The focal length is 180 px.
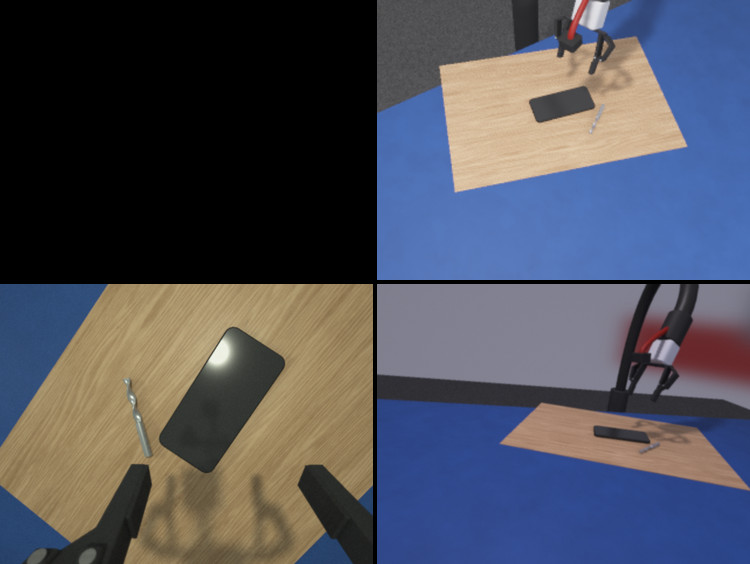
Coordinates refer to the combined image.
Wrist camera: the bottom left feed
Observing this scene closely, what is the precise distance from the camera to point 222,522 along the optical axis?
212 millimetres

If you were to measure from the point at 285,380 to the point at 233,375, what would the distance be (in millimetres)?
59

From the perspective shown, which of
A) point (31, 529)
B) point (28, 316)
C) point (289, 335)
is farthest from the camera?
point (31, 529)

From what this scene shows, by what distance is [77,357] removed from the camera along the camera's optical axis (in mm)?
219

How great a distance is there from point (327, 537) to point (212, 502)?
0.465 feet

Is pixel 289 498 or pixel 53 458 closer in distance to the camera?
pixel 289 498

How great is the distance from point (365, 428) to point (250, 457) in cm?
12.9

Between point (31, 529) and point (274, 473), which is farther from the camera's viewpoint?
point (31, 529)

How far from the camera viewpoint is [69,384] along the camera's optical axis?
22.3 centimetres

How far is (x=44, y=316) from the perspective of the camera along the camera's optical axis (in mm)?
222

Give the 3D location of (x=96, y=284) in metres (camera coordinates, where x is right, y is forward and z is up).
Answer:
(-0.102, 0.210, 0.161)

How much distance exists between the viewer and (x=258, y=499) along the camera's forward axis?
0.203 m

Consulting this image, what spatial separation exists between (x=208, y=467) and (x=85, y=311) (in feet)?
0.760

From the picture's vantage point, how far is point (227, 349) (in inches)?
7.34

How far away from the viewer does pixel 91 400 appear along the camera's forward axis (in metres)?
0.221

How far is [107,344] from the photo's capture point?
0.698 feet

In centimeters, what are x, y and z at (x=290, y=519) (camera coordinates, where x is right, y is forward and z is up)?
(12.4, 20.0, -11.3)
